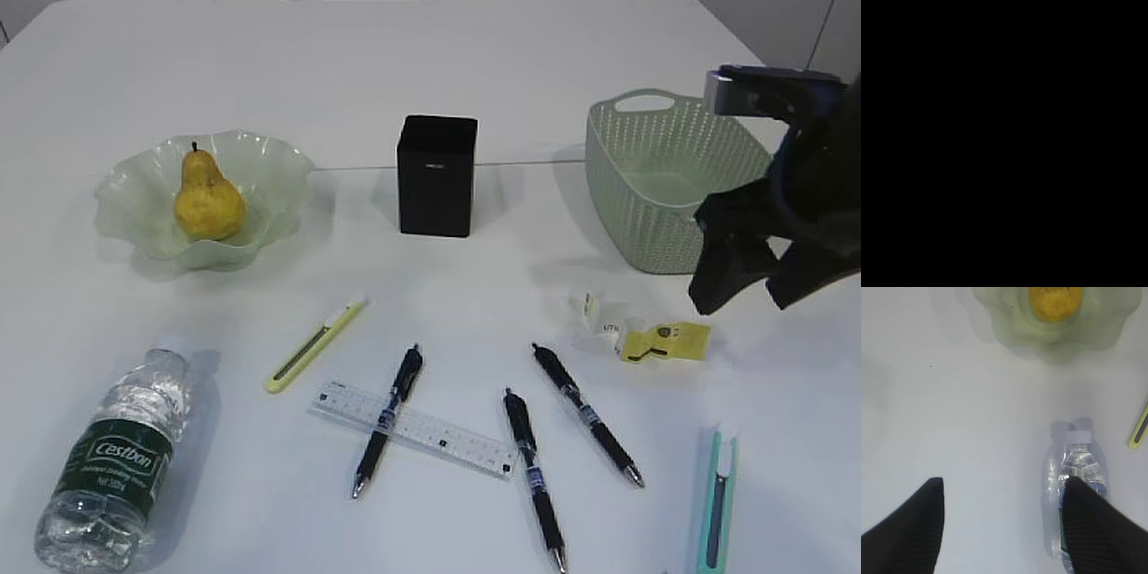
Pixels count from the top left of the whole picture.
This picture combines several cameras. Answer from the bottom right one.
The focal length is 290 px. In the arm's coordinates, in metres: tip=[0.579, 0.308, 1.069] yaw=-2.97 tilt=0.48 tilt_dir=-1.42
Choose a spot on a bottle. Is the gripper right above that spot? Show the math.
Bottle: at (1079, 467)
Spot straight below the gripper: (997, 470)
Offset right in the image ≈ 0.103 m
Offset up in the image ≈ 0.007 m
Image right, in the arm's axes = (cos(yaw), sin(yaw)) = (cos(-2.97), sin(-2.97)) = (-0.985, -0.171)
Image up, in the arm's axes = (-sin(yaw), cos(yaw)) = (0.171, -0.985)
Move = offset right · image right + offset up · image up = 0.103 · (-0.985, -0.171) + 0.007 · (0.171, -0.985) = (-0.100, -0.025) m
Goal = tip + move = (0.579, 0.308) + (-0.100, -0.025) = (0.479, 0.283) m
Distance to move = √((-0.100)² + (-0.025)²) = 0.103 m
Lined up (within 0.02 m)? 0.103 ≥ 0.02, so no
